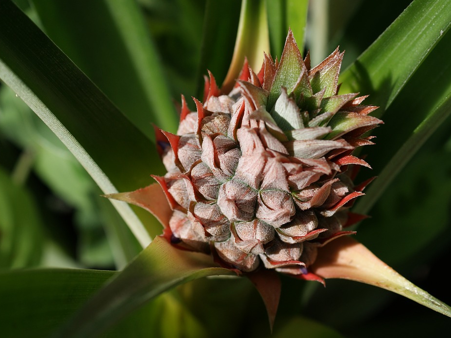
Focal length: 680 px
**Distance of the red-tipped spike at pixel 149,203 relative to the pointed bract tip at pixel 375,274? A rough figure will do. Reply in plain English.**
Just about 79 millimeters.

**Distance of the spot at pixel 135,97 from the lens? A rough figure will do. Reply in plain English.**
The camera is 290 millimeters from the spot at pixel 135,97.

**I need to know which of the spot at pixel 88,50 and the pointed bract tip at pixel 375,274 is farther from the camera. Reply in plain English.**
Farther: the spot at pixel 88,50

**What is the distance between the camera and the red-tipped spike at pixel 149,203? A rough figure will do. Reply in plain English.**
230 millimeters from the camera.

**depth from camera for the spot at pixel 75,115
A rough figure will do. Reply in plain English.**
It's 224 millimeters away.

